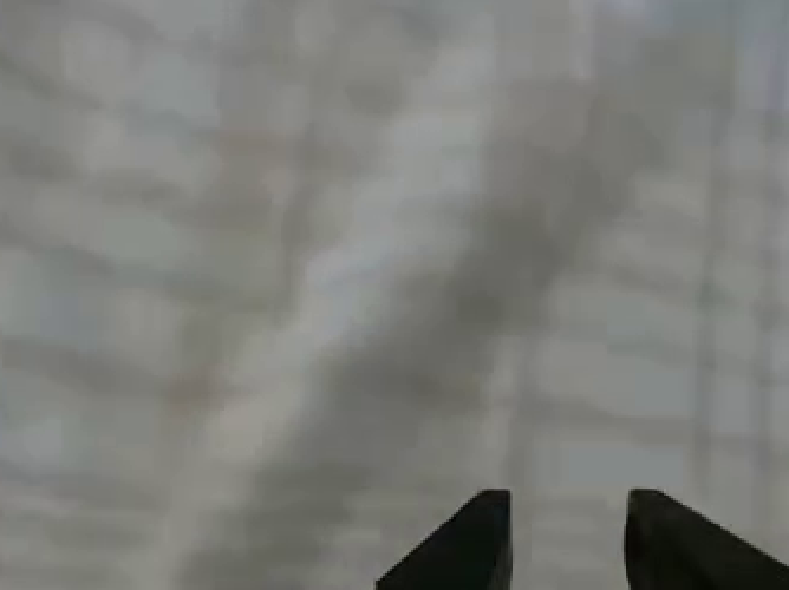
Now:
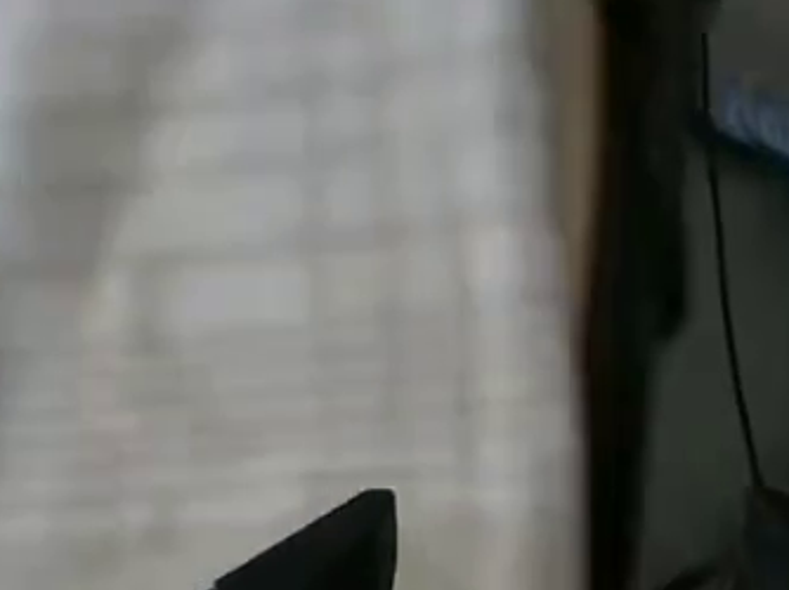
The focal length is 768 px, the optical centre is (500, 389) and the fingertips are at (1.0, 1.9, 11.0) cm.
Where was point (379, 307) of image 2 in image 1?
[751, 510]
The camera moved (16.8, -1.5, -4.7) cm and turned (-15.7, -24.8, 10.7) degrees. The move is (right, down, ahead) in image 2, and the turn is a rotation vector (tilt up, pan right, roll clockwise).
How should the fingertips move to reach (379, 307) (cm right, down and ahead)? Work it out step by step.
Match in image 1: (751, 510)
Lens distortion: small
Corrected for the turn = (751, 510) rotated by (15.7, 24.8, -10.7) degrees = (1219, 198)
Disparity in x = 1219 - 379 = 840 px
Pixels from centre = 1219 - 500 = 719 px
Depth = (focal length * move right - pixels from centre * move ahead) / disparity = (768 * 16.8 - 719 * (-4.7)) / 840 = (12902.4 - (-3379.3)) / 840 = 16281.7 / 840 = 19.4 cm
Right of the camera = (x - centre x) * depth / focal length = (379 - 500) * 19.4 / 768 = -3.1 cm
Down from the camera = (y - centre y) * depth / focal length = (307 - 389) * 19.4 / 768 = -2.1 cm
Offset = (right, down, depth) - fingertips = (-3.1, -2.1, 19.4) - (1.0, 1.9, 11.0) = (-4.1, -4.0, 8.4) cm
Between the fingers? no
